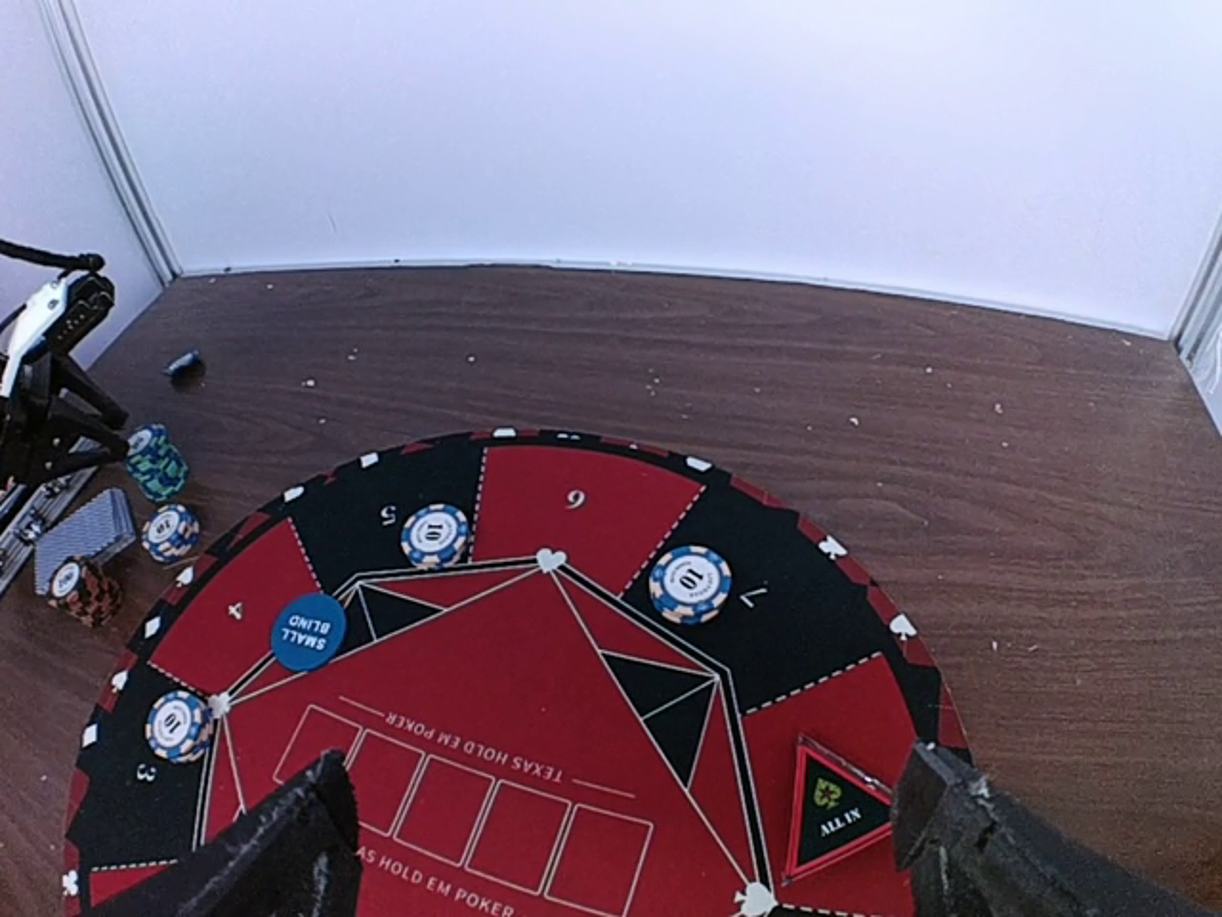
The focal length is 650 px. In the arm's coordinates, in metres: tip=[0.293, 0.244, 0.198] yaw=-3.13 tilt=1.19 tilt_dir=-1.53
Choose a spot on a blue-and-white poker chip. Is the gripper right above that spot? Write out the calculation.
Blue-and-white poker chip: pixel (434, 535)
Where the gripper would land: (671, 898)
Error right in the picture ~ -0.123 m
Error up in the picture ~ 0.189 m
Picture right, in the arm's axes = (cos(yaw), sin(yaw)) = (cos(-3.13), sin(-3.13)) = (-1.000, -0.012)
Picture up, in the arm's axes = (-sin(yaw), cos(yaw)) = (0.012, -1.000)
Move = error right * picture right + error up * picture up = -0.123 * (-1.000, -0.012) + 0.189 * (0.012, -1.000) = (0.125, -0.188) m
Goal = tip + move = (0.293, 0.244) + (0.125, -0.188) = (0.418, 0.056) m
Distance to move = sqrt(0.125**2 + (-0.188)**2) = 0.226 m
Lined up (within 0.02 m)? 0.226 >= 0.02, so no
